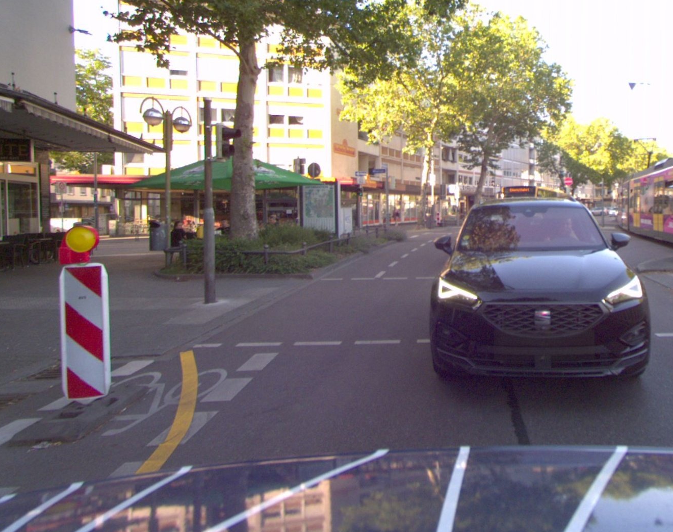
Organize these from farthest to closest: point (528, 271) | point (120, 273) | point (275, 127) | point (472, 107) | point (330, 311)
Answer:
point (275, 127) > point (472, 107) > point (120, 273) > point (330, 311) > point (528, 271)

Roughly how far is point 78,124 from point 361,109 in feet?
71.5

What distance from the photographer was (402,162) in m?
44.6

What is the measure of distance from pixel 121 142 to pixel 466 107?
18.5 metres

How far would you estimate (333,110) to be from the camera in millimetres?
32947

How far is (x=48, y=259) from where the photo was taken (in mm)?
18025

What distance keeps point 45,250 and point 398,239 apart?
453 inches

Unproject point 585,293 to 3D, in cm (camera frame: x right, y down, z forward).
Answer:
(195, 24, 334)

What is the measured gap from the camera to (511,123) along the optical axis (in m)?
42.0

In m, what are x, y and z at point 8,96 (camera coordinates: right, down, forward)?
(-5.63, -3.13, 10.05)

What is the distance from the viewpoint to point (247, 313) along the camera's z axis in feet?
27.4

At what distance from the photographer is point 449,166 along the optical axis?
5385 centimetres

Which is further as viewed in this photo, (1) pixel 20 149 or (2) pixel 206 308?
(1) pixel 20 149

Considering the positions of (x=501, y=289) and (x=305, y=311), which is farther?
(x=305, y=311)

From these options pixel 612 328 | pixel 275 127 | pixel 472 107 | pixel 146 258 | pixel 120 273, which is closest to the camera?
pixel 612 328

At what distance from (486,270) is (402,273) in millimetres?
7433

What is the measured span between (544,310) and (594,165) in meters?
70.7

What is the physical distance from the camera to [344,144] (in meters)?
34.7

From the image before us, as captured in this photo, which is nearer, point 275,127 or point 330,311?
point 330,311

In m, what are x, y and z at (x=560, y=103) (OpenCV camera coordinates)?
(19.12, -13.88, 35.59)

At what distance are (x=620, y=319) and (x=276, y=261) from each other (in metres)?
8.62

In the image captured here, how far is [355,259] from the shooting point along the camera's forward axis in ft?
46.6

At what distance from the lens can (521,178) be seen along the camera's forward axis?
7033 cm
